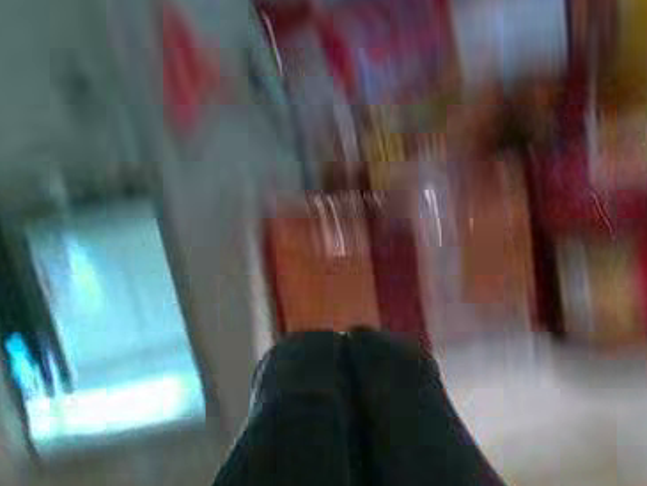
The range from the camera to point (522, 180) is 0.440 meters.
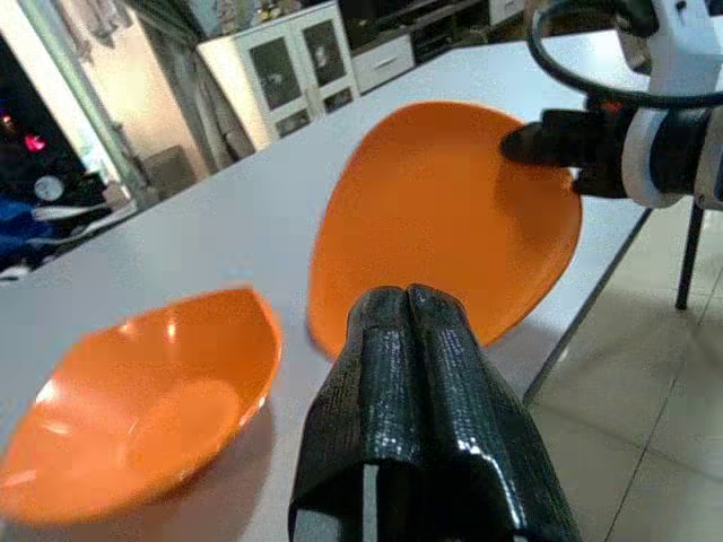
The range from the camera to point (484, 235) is 0.327 meters.
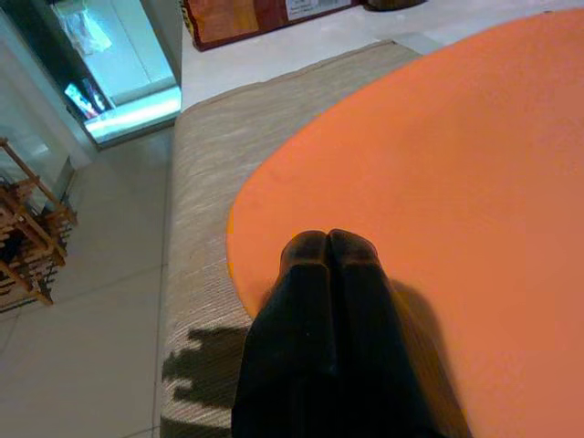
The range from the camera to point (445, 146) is 0.155 meters.
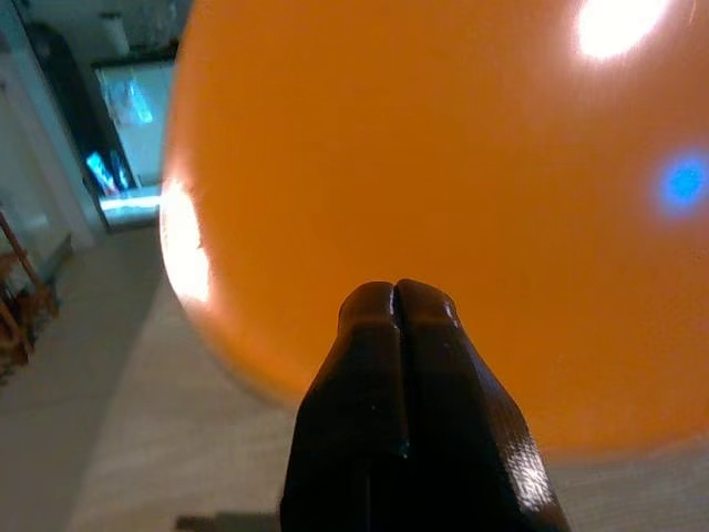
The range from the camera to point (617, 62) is 0.137 meters.
